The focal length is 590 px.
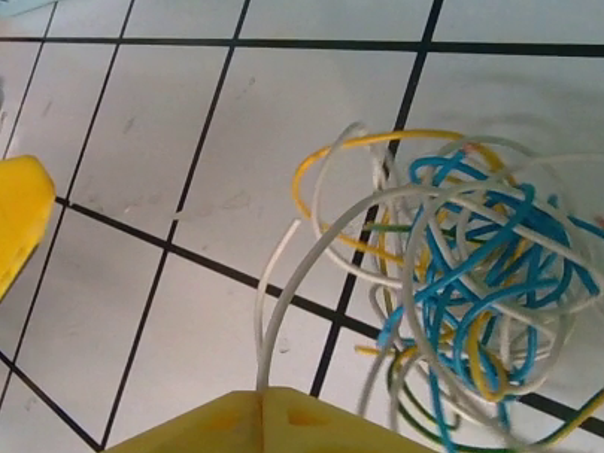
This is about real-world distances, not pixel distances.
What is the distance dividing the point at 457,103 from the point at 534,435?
103mm

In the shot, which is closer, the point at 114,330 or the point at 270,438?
the point at 270,438

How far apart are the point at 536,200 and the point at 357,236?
0.067 m

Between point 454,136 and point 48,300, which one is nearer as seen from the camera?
point 454,136

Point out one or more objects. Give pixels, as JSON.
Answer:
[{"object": "cables", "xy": [472, 274]}]

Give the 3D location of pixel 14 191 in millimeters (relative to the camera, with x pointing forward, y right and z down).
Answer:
(181, -92, -11)

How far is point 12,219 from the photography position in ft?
0.598

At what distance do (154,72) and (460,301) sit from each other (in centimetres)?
21.2

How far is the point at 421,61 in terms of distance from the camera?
0.209 metres

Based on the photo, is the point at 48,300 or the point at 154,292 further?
the point at 48,300

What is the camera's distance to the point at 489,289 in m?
0.156

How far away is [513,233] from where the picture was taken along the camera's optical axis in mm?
155

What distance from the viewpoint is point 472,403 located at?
159 mm

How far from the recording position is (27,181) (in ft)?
0.594

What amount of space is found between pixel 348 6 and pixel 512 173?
0.102m

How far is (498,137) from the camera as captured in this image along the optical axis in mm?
186

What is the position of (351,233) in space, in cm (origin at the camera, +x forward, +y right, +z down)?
(21.2, 1.7, 0.2)

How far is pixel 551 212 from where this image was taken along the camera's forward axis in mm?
160
